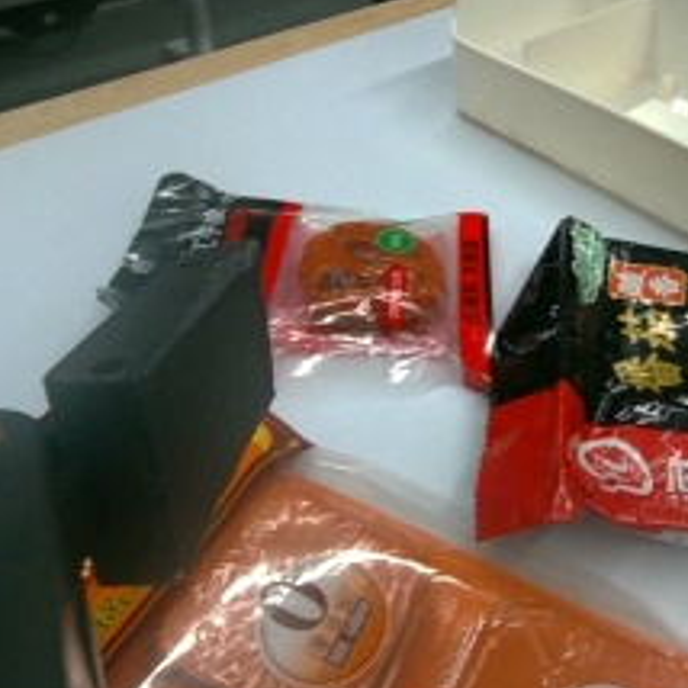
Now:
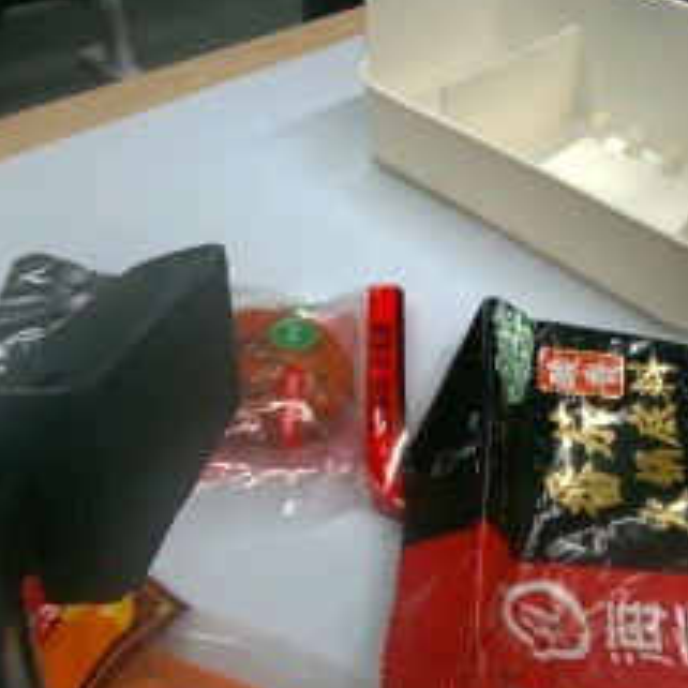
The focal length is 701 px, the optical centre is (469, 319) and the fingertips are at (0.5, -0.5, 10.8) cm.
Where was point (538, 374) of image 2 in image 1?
[608, 283]
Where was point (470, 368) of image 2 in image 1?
[550, 272]
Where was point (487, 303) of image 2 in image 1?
[564, 222]
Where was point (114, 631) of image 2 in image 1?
[257, 451]
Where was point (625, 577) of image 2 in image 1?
[684, 439]
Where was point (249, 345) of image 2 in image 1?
[357, 249]
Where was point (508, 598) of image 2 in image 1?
[582, 449]
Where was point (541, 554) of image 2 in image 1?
[611, 419]
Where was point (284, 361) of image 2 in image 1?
[388, 261]
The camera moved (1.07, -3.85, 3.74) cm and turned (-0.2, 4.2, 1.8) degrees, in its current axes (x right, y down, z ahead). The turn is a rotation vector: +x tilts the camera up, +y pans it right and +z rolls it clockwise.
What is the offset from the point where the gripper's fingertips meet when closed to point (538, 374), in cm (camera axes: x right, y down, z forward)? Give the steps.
In image 1: (608, 283)
Lens distortion: small
Without the rotation = (608, 283) rotated by (0.2, -4.2, -1.8) degrees = (554, 277)
Shift in y = 277 - 374 = -97 px
Pixels from centre = 277 - 319 = -42 px
Depth = (focal length * move down - pixels from centre * move ahead) / shift = (701 * (-3.85) - (-42) * 3.74) / (-97) = (-2698.85 - (-157.08)) / (-97) = -2541.77 / (-97) = 26.2 cm
Right of the camera = (x - centre x) * depth / focal length = (538 - 469) * 26.2 / 701 = 2.6 cm
Down from the camera = (y - centre y) * depth / focal length = (374 - 319) * 26.2 / 701 = 2.1 cm
Offset = (right, down, depth) - fingertips = (2.6, 2.1, 26.2) - (0.5, -0.5, 10.8) = (2.1, 2.6, 15.4) cm
Between the fingers? no
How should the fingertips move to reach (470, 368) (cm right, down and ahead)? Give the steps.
In image 1: (550, 272)
Lens distortion: small
Without the rotation = (550, 272) rotated by (0.2, -4.2, -1.8) degrees = (497, 268)
Shift in y = 268 - 368 = -100 px
Pixels from centre = 268 - 319 = -51 px
Depth = (focal length * move down - pixels from centre * move ahead) / shift = (701 * (-3.85) - (-51) * 3.74) / (-100) = (-2698.85 - (-190.74)) / (-100) = -2508.11 / (-100) = 25.1 cm
Right of the camera = (x - centre x) * depth / focal length = (470 - 469) * 25.1 / 701 = 0.0 cm
Down from the camera = (y - centre y) * depth / focal length = (368 - 319) * 25.1 / 701 = 1.8 cm
Offset = (right, down, depth) - fingertips = (0.0, 1.8, 25.1) - (0.5, -0.5, 10.8) = (-0.5, 2.3, 14.3) cm
Between the fingers? no
